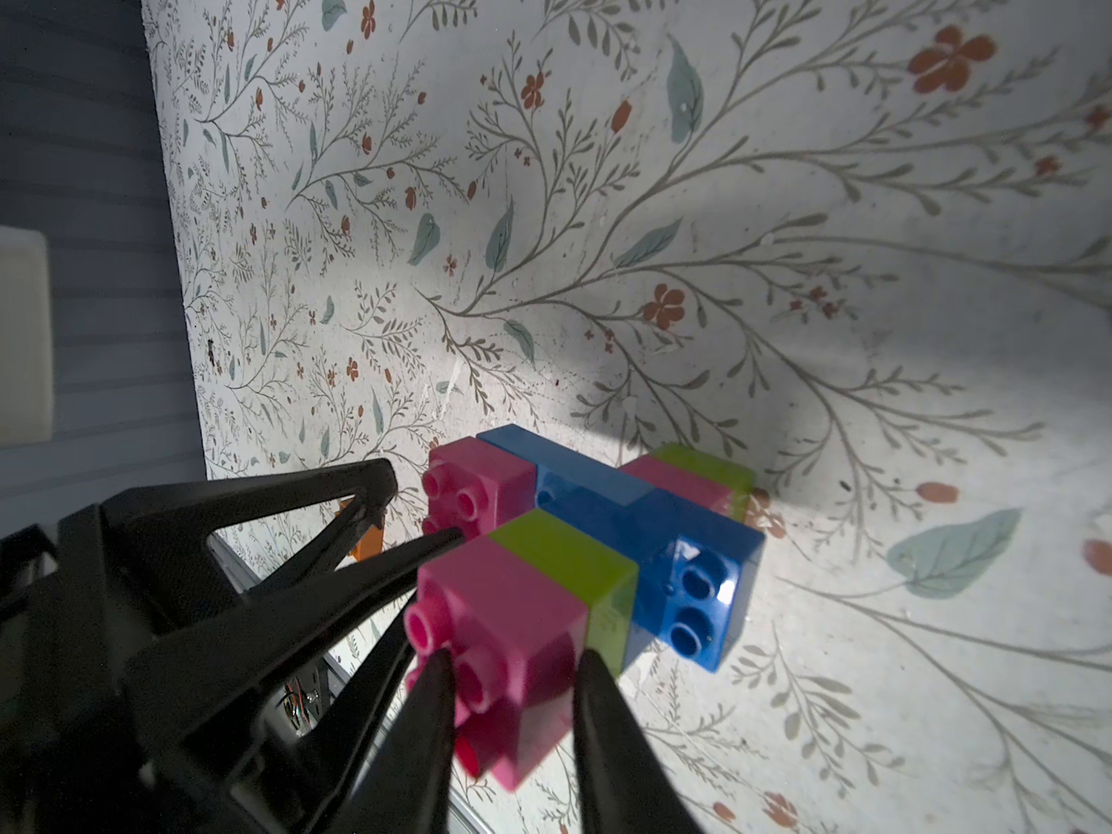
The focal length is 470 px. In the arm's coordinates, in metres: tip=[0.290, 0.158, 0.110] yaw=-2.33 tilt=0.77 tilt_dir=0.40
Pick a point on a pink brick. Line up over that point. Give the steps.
Pink brick: pixel (509, 614)
Spot straight below the gripper: (524, 674)
Offset right in the picture ≈ 0.000 m
Offset up in the picture ≈ 0.016 m
Picture right, in the arm's axes = (cos(yaw), sin(yaw)) = (cos(-2.33), sin(-2.33)) = (-0.688, -0.725)
Picture up, in the arm's axes = (-sin(yaw), cos(yaw)) = (0.725, -0.688)
Move = offset right · picture right + offset up · picture up = 0.000 · (-0.688, -0.725) + 0.016 · (0.725, -0.688) = (0.012, -0.011) m
Goal = tip + move = (0.290, 0.158) + (0.012, -0.011) = (0.302, 0.147) m
Length of the move = √(0.012² + (-0.011)²) = 0.016 m
Lined up already (within 0.02 m)? 0.016 < 0.02, so yes
